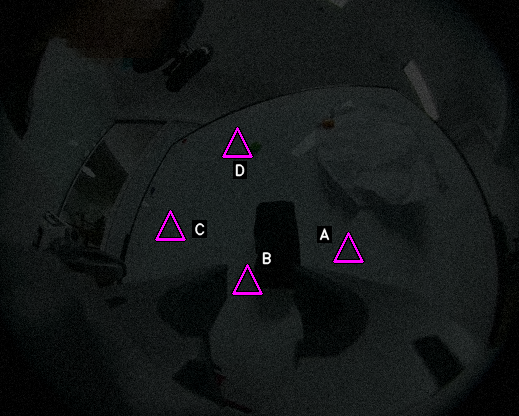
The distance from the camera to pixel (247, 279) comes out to 17.3 cm.
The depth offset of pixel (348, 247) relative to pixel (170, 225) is -15.5 cm.
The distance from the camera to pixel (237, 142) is 32.7 cm.
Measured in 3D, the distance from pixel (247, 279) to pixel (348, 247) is 15.2 cm.
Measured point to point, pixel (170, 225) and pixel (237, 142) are 29.7 cm apart.
